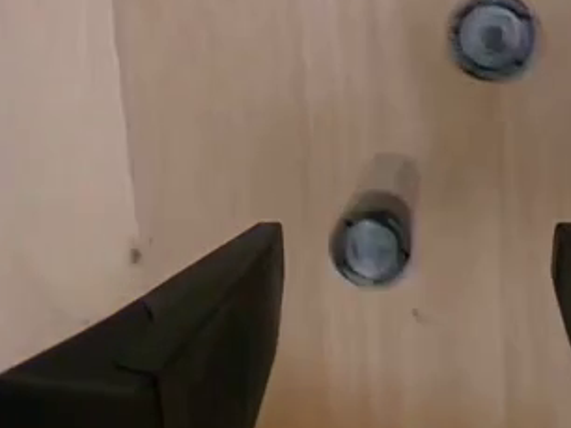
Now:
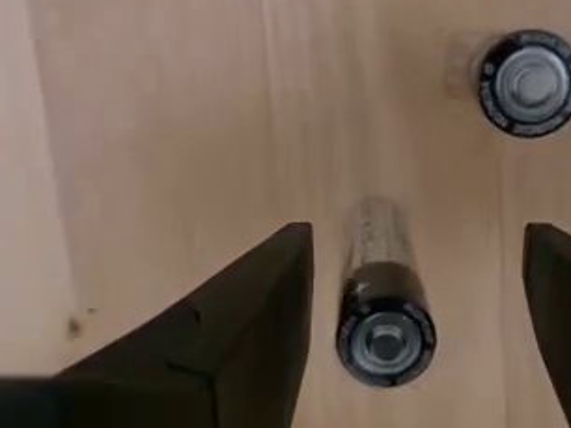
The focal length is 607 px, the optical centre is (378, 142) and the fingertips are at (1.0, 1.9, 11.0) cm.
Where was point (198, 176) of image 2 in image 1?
[241, 133]
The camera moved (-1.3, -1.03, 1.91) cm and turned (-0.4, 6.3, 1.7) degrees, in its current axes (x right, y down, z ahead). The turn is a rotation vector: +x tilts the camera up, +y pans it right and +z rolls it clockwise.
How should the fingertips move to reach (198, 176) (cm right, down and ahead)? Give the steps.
Match in image 1: (241, 133)
Lens distortion: small
Corrected for the turn = (241, 133) rotated by (0.4, -6.3, -1.7) degrees = (168, 134)
Parallax in y = 134 - 176 = -42 px
Pixels from centre = 134 - 142 = -8 px
Depth = (focal length * move down - pixels from centre * move ahead) / parallax = (607 * (-1.03) - (-8) * 1.91) / (-42) = (-625.21 - (-15.28)) / (-42) = -609.93 / (-42) = 14.5 cm
Right of the camera = (x - centre x) * depth / focal length = (198 - 378) * 14.5 / 607 = -4.3 cm
Down from the camera = (y - centre y) * depth / focal length = (176 - 142) * 14.5 / 607 = 0.8 cm
From the fingertips = (right, down, depth) - fingertips = (-4.3, 0.8, 14.5) - (1.0, 1.9, 11.0) = (-5.3, -1.1, 3.5) cm
Between the fingers? no
